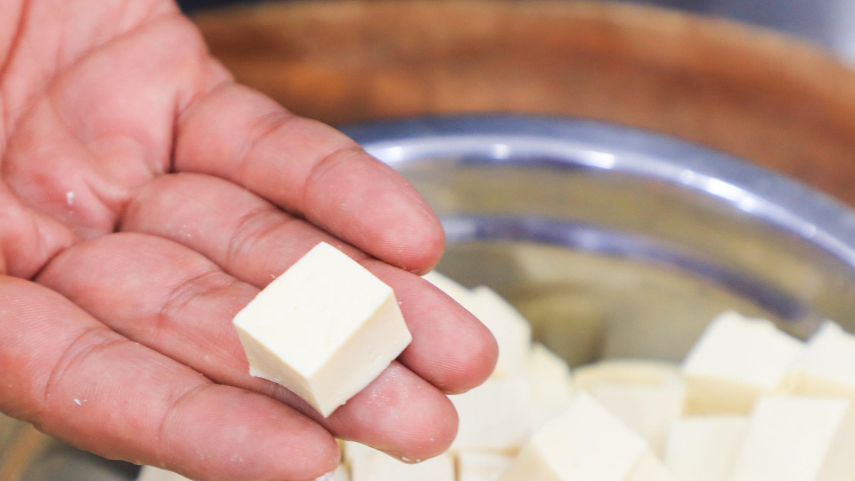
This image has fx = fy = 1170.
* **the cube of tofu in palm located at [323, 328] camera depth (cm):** 21.9
